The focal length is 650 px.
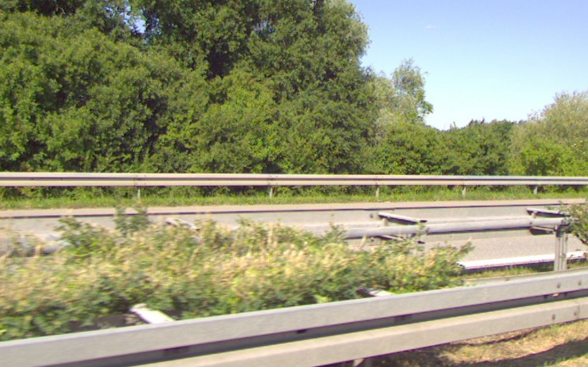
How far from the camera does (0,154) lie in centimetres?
1640

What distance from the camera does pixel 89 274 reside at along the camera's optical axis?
9.32 ft

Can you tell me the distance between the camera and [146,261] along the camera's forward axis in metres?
3.19

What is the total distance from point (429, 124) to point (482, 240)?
1769 centimetres

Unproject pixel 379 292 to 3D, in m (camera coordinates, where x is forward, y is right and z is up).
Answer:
(3.33, 0.42, -0.53)

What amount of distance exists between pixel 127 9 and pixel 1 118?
31.4 ft

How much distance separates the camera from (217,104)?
2020cm

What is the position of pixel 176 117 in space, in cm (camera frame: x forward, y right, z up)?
(1946, -360, 194)

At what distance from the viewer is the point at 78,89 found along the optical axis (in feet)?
59.8

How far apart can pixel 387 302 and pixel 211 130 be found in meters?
16.7

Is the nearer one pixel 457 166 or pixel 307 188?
pixel 307 188

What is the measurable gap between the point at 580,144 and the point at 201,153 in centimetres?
2787

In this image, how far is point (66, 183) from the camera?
18.3 meters

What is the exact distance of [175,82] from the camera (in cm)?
1999

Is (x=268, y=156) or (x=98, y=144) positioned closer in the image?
(x=98, y=144)

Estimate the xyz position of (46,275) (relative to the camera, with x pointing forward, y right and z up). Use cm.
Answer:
(295, -116, -41)

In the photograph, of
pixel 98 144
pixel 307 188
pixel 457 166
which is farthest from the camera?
pixel 457 166

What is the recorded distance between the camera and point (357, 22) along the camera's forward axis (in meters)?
38.4

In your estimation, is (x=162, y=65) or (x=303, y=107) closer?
(x=162, y=65)

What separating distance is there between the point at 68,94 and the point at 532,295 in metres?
16.2

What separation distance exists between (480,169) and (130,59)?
42.0ft

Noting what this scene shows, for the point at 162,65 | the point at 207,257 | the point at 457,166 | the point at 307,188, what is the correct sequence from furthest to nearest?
the point at 457,166 → the point at 307,188 → the point at 162,65 → the point at 207,257

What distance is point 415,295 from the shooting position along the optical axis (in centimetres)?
349
